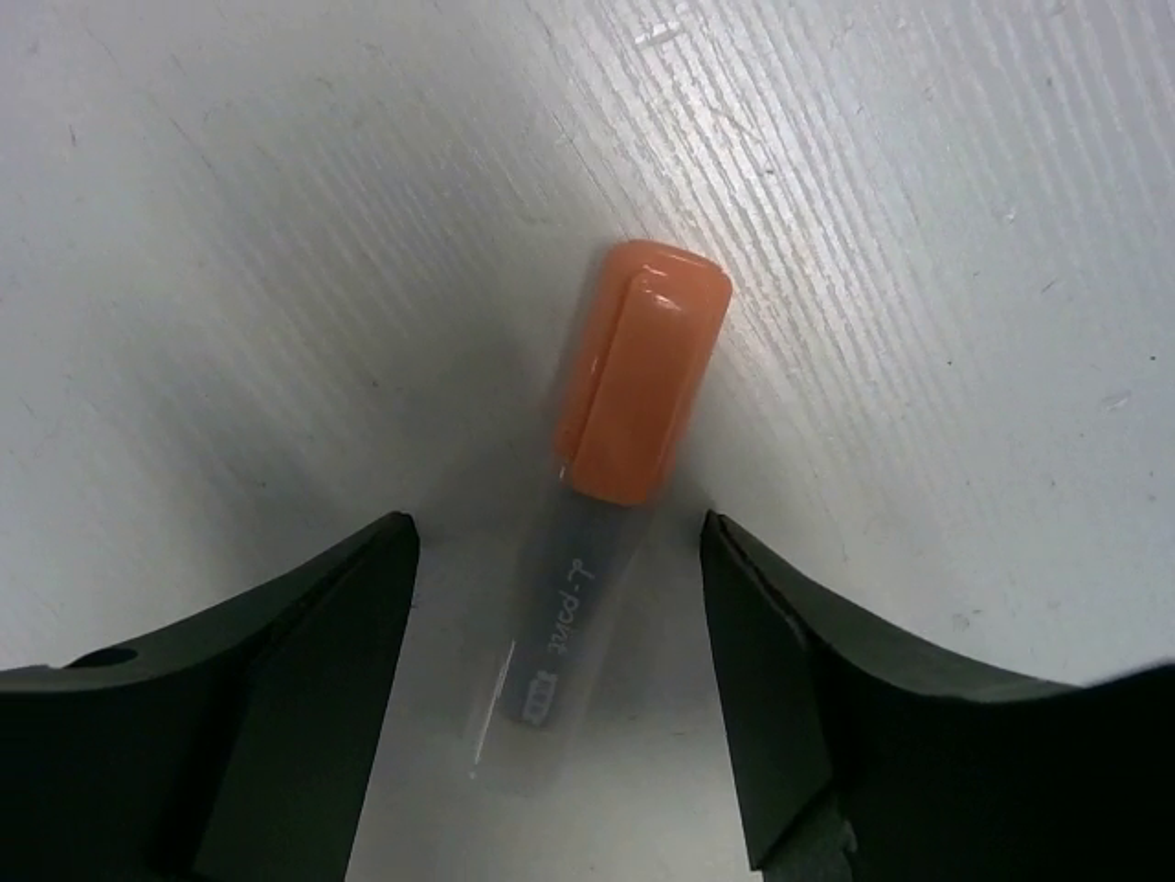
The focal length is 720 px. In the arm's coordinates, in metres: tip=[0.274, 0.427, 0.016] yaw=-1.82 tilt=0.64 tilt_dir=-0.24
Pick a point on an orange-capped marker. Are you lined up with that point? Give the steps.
Orange-capped marker: at (625, 394)
Spot straight below the gripper: (557, 532)
Offset right in the picture: about 0.013 m
Offset up in the picture: about 0.031 m
Picture right, in the arm's axes = (cos(yaw), sin(yaw)) = (cos(-1.82), sin(-1.82)) = (-0.247, -0.969)
Picture up, in the arm's axes = (-sin(yaw), cos(yaw)) = (0.969, -0.247)
Move = offset right * picture right + offset up * picture up = 0.013 * (-0.247, -0.969) + 0.031 * (0.969, -0.247) = (0.027, -0.020) m
Goal = tip + move = (0.274, 0.427) + (0.027, -0.020) = (0.301, 0.407) m
Distance to move = sqrt(0.027^2 + (-0.020)^2) = 0.034 m
Lined up (within 0.02 m)? 0.034 >= 0.02, so no
